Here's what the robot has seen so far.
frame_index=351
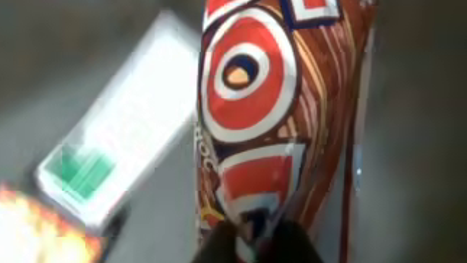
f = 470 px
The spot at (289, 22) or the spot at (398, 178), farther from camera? spot at (398, 178)
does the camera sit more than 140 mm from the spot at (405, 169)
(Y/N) Y
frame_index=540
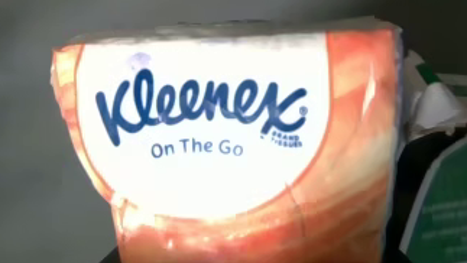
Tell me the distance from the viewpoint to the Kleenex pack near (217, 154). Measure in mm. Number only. 69
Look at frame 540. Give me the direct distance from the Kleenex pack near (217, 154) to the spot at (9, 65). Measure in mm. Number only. 142
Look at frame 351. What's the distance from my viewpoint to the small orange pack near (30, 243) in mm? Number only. 297
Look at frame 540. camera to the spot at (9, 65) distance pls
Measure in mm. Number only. 181
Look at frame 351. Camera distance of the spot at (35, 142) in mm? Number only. 317
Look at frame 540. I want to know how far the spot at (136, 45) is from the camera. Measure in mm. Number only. 67
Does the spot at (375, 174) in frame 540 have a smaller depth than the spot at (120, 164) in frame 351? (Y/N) Y
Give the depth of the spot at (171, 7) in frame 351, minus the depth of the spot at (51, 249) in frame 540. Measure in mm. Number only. 110
